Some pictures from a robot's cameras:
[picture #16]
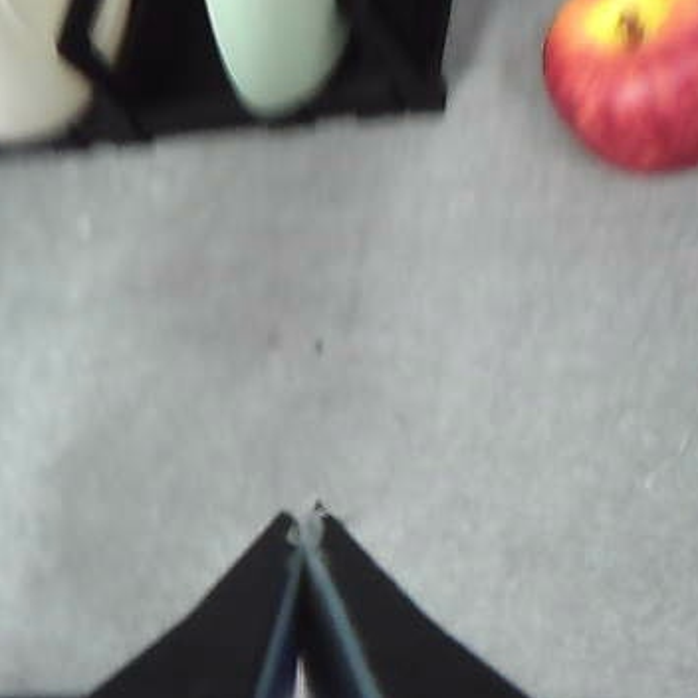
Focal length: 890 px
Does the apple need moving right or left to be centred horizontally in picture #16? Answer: left
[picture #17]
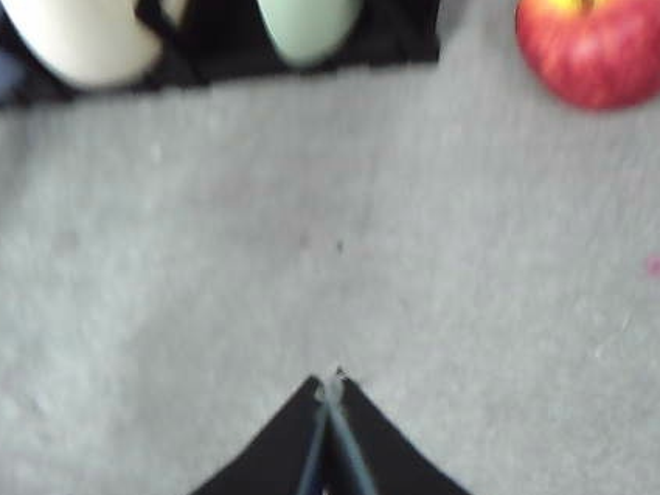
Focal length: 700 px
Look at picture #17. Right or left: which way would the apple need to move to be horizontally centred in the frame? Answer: left
